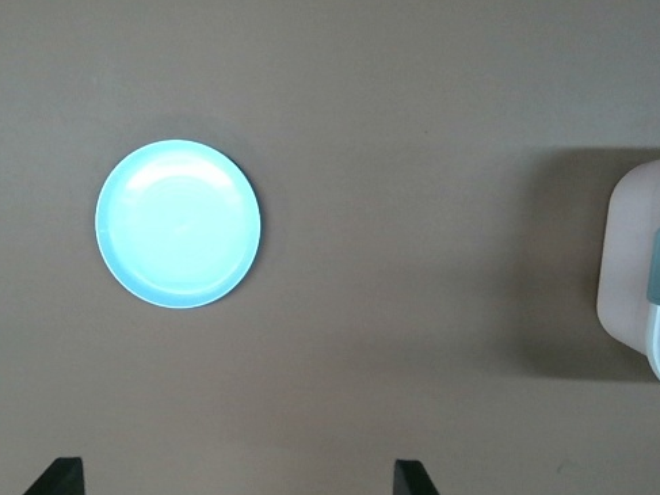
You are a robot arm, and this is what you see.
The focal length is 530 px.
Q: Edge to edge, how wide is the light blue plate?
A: ~0.183 m
